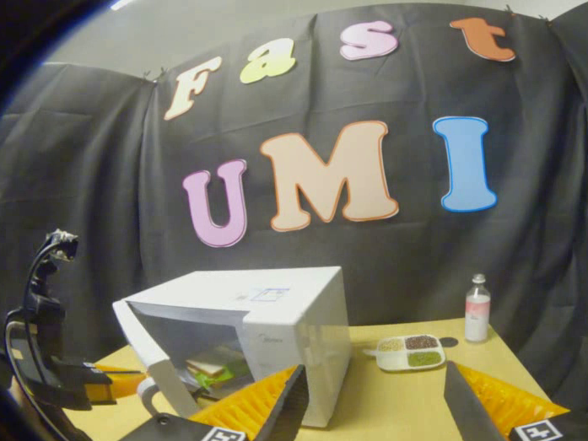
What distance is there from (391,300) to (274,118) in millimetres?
710

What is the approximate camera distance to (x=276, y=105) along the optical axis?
30.86 inches

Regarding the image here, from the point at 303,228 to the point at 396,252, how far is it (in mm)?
271

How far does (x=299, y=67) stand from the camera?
753mm

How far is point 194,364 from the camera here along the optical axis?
0.47 m

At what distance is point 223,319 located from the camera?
0.37m

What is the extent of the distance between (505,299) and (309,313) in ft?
2.02

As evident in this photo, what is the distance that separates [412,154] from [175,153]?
0.82 metres

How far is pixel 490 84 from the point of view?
20.70 inches

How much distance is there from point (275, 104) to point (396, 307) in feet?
2.58

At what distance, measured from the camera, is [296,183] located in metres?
0.77

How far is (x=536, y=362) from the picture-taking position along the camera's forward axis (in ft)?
1.59

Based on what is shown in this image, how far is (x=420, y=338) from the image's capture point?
21.40 inches

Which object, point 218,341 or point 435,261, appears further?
point 435,261

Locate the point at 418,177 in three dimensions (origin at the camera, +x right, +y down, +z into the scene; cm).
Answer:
(31.2, -13.5, 63.8)

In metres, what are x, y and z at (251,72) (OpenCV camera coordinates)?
(-0.194, -0.594, 0.818)

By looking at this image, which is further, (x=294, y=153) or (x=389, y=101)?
(x=294, y=153)

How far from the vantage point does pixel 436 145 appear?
2.005ft

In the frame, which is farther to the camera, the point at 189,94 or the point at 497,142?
the point at 189,94

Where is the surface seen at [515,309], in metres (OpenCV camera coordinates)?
(0.626, 0.284, 0.538)

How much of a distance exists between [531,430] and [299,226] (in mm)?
743
